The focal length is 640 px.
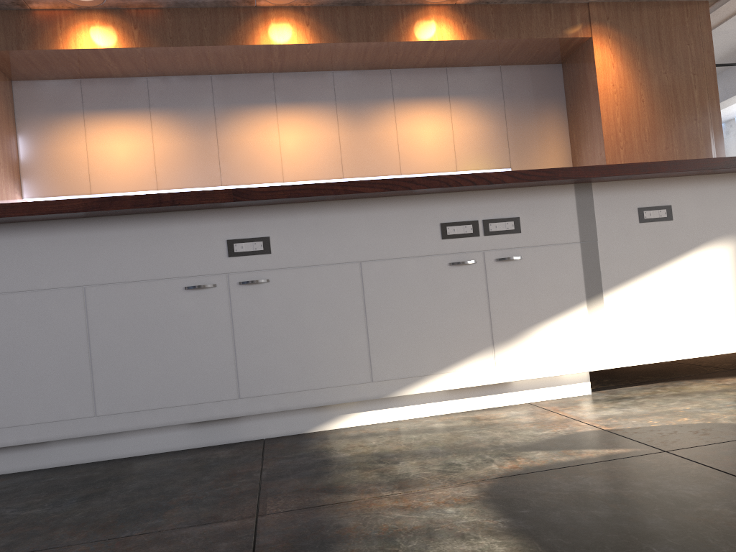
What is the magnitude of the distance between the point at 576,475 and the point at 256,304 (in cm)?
138

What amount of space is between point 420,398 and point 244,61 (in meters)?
3.39

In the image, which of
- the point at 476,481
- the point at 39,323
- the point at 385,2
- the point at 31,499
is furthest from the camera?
the point at 385,2

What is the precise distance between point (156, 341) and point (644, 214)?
2.09 meters

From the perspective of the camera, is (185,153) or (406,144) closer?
(185,153)

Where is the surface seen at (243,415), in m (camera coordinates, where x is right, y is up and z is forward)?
(-0.58, -0.48, 2.44)

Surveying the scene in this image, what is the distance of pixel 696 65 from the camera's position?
5236 millimetres

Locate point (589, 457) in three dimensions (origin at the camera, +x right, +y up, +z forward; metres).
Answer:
(0.54, -0.46, 1.76)

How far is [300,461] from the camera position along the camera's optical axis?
2.06 metres

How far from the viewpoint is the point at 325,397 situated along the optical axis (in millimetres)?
2501

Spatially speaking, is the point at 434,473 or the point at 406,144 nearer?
the point at 434,473

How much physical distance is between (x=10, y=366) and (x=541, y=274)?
6.79 ft

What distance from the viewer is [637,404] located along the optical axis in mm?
2442

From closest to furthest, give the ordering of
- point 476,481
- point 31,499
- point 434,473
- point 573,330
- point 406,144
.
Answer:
point 476,481 → point 434,473 → point 31,499 → point 573,330 → point 406,144

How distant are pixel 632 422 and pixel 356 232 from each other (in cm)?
124

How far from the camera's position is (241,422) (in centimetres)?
249

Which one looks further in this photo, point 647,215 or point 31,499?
point 647,215

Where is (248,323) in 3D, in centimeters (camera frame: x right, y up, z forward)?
(-57, -13, 245)

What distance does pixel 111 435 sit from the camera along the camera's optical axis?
2404mm

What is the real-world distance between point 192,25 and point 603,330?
3.59 meters

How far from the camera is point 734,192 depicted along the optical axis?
2.87m

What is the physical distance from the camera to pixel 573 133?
18.2 feet

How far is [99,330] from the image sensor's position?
7.73 feet
